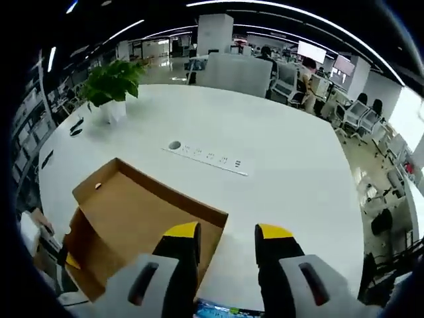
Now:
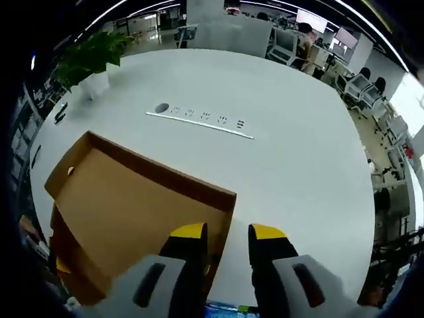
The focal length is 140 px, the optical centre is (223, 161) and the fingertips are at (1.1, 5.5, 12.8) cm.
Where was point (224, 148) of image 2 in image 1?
[224, 183]
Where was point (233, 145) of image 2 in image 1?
[231, 181]
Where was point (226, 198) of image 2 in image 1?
[220, 217]
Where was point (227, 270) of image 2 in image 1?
[217, 275]
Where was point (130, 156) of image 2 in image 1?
[150, 181]
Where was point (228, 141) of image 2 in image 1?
[227, 178]
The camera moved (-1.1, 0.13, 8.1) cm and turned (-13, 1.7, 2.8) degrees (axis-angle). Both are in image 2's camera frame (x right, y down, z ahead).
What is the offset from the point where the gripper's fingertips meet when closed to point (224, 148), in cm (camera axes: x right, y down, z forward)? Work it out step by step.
Match in image 1: (224, 183)
Lens distortion: small
Corrected for the turn = (224, 183) rotated by (13, -1.7, -2.8) degrees = (220, 151)
Disparity in x = 220 - 224 = -4 px, too small to triangulate
Depth ≈ 27.6 cm
Right of the camera = (x - centre x) * depth / focal length = (224 - 223) * 27.6 / 140 = 0.2 cm
Down from the camera = (y - centre y) * depth / focal length = (148 - 161) * 27.6 / 140 = -2.6 cm
Offset = (right, down, depth) - fingertips = (0.2, -2.6, 27.6) - (1.1, 5.5, 12.8) = (-0.9, -8.1, 14.8) cm
Would closing now pinch that exact spot? no
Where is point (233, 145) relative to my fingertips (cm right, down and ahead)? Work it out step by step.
Match in image 1: (231, 181)
Lens distortion: small
Corrected for the turn = (231, 181) rotated by (13, -1.7, -2.8) degrees = (227, 149)
Disparity in x = 227 - 233 = -6 px, too small to triangulate
Depth ≈ 28.1 cm
Right of the camera = (x - centre x) * depth / focal length = (233 - 223) * 28.1 / 140 = 2.0 cm
Down from the camera = (y - centre y) * depth / focal length = (145 - 161) * 28.1 / 140 = -3.2 cm
Offset = (right, down, depth) - fingertips = (2.0, -3.2, 28.1) - (1.1, 5.5, 12.8) = (0.9, -8.7, 15.3) cm
Would closing now pinch that exact spot? no
